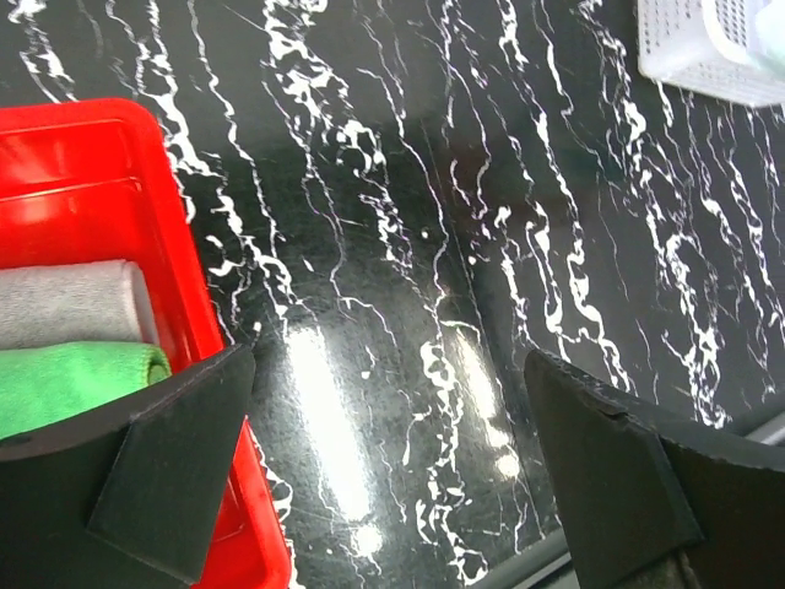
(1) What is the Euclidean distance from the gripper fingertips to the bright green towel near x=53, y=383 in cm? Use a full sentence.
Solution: The distance from the fingertips to the bright green towel is 21.6cm.
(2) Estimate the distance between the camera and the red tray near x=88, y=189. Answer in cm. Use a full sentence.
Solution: The red tray lies at roughly 31.1cm from the camera.
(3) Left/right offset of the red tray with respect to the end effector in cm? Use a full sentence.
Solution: The left/right gap between the gripper fingers and the red tray measures 20.0cm to the left.
